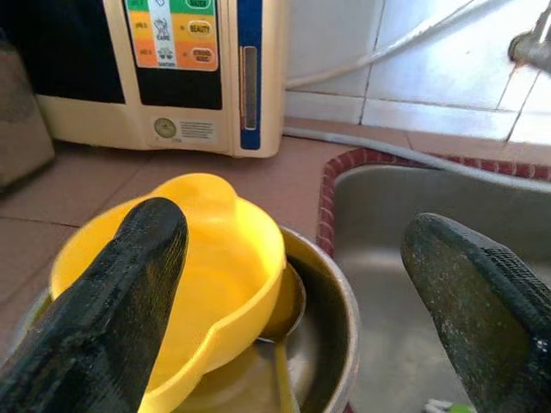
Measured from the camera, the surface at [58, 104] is 30.9cm away.
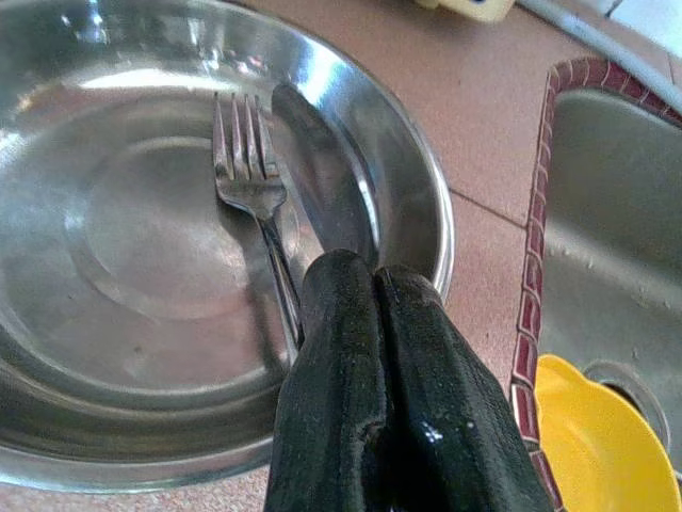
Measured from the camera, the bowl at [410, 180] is 16.3cm away.
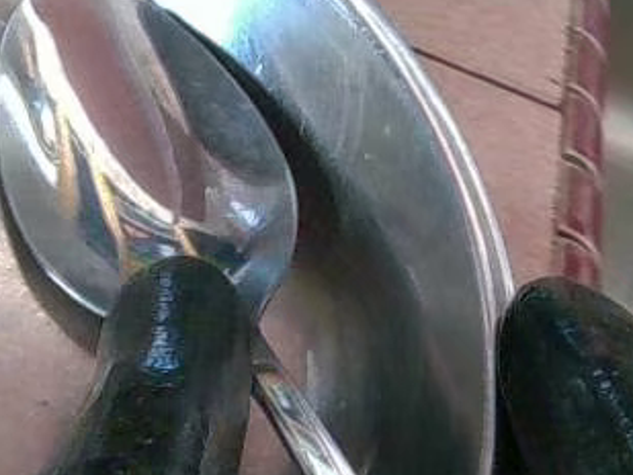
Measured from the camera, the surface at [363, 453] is 11.8cm away.
